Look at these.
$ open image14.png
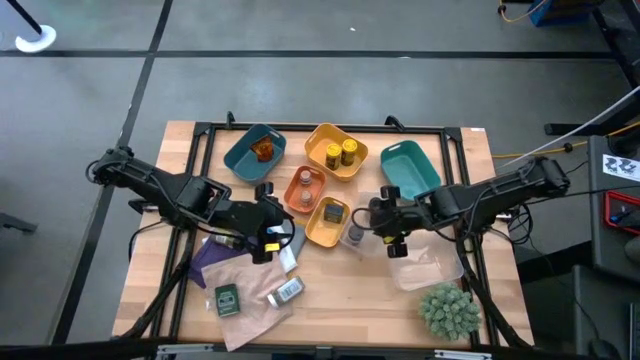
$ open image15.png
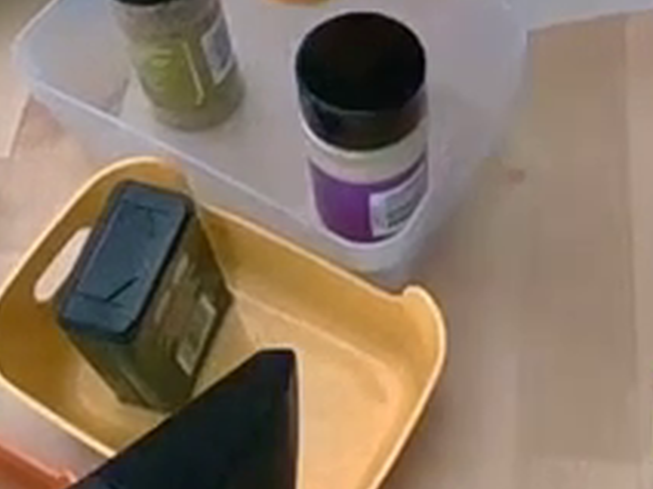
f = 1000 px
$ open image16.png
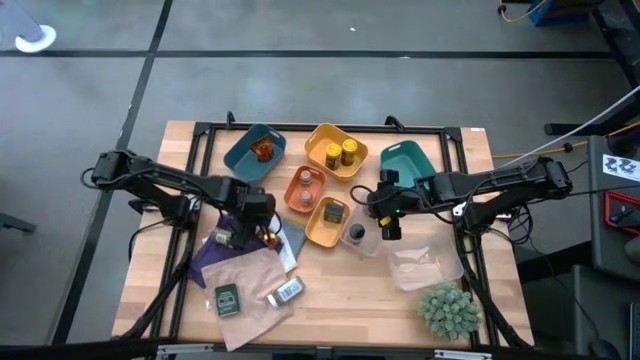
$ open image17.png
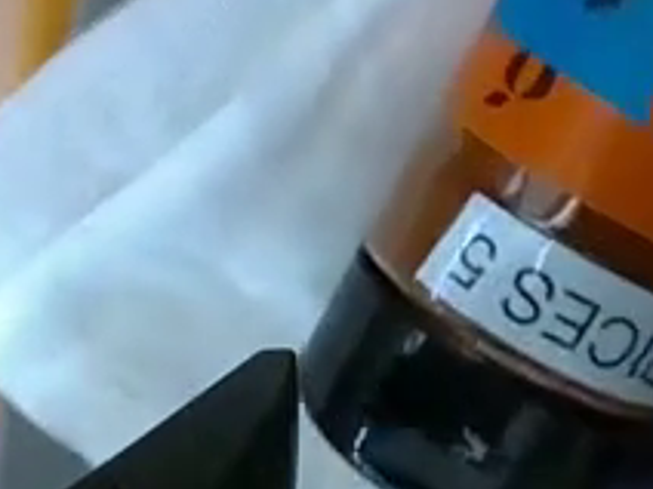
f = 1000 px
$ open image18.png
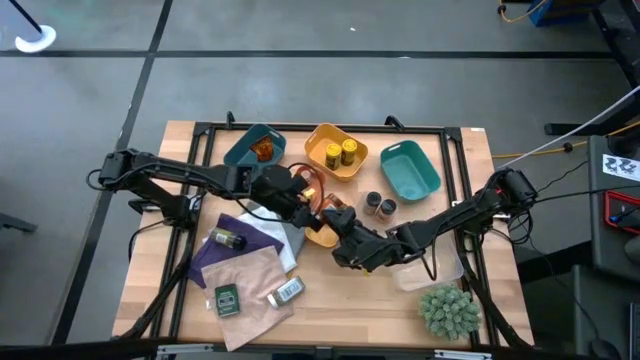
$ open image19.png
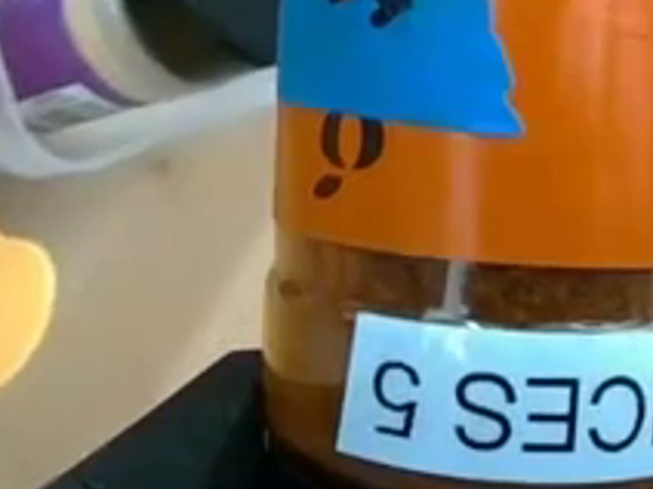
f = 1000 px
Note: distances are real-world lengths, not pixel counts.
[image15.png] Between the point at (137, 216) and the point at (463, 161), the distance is 14.1 cm.
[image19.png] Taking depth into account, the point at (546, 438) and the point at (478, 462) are 0.6 cm apart.
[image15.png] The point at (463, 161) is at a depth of 41.3 cm.
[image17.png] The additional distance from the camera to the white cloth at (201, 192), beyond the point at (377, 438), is 2.3 cm.
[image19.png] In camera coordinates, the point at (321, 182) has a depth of 8.1 cm.
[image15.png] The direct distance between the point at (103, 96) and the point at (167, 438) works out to 41.4 cm.
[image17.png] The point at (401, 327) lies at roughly 11.3 cm from the camera.
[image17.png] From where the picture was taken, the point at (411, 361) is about 11.3 cm away.
